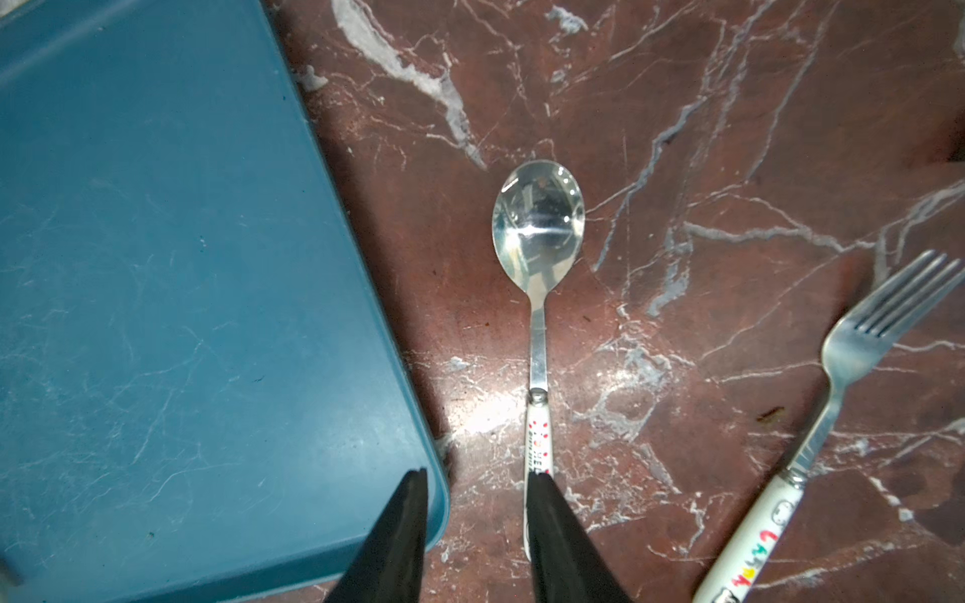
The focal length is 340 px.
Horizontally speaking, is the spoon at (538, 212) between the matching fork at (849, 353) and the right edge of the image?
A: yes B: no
B
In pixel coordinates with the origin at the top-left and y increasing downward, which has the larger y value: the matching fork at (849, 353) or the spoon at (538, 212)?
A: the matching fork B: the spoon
A
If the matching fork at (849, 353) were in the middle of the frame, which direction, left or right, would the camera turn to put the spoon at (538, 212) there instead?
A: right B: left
B
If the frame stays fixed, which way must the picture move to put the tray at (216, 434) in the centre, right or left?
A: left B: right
B
